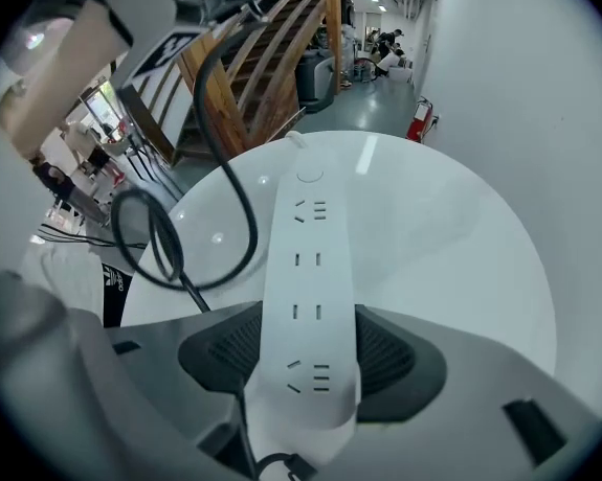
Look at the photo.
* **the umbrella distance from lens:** not in this picture
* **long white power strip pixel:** 311,246
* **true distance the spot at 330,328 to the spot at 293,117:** 182 centimetres
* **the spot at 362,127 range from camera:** 145 centimetres
